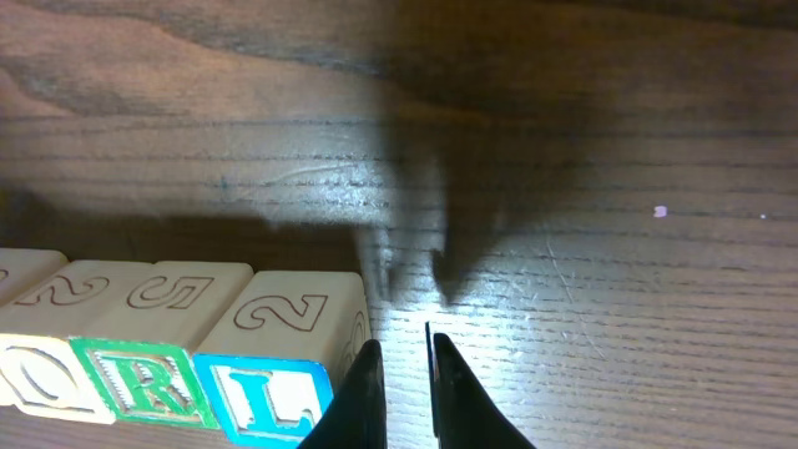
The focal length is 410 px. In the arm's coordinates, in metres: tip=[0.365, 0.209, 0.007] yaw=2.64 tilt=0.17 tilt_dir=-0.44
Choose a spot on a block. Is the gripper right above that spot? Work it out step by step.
Block: at (134, 347)
Spot straight below the gripper: (404, 327)
Gap right in the image ≈ -0.054 m
Gap up in the image ≈ 0.010 m (measured parallel to the ground, though from here the point appears below the landing spot)
Image right, in the arm's axes = (cos(yaw), sin(yaw)) = (cos(2.64), sin(2.64)) = (-0.877, 0.481)
Image up, in the arm's axes = (-sin(yaw), cos(yaw)) = (-0.481, -0.877)
Move = gap right × image right + gap up × image up = -0.054 × (-0.877, 0.481) + 0.010 × (-0.481, -0.877) = (0.043, -0.035) m
Target = tip + move = (0.365, 0.209) + (0.043, -0.035) = (0.408, 0.174) m
Length of the move = √(0.043² + (-0.035)²) = 0.055 m
Lined up (within 0.02 m)? 0.055 ≥ 0.02, so no
